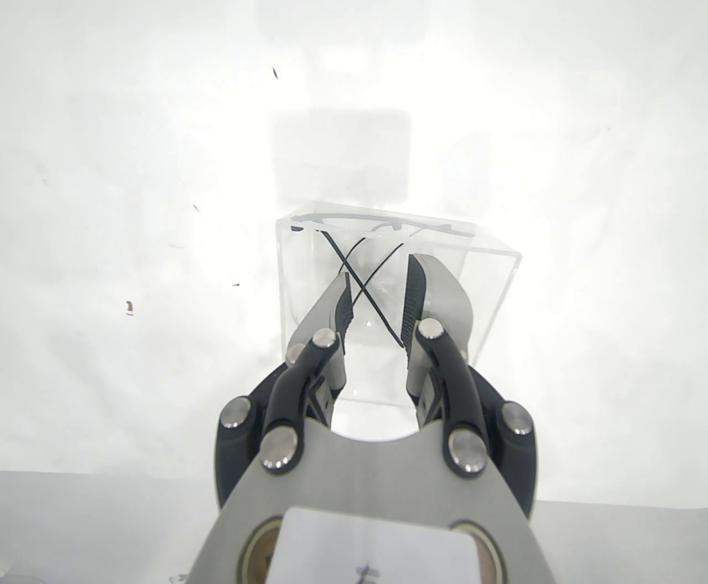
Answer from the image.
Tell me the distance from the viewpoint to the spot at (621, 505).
9.5 inches.
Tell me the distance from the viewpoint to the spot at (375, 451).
2.3 inches.
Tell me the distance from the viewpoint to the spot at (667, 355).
6.4 inches.
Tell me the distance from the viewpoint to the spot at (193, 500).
10.6 inches.
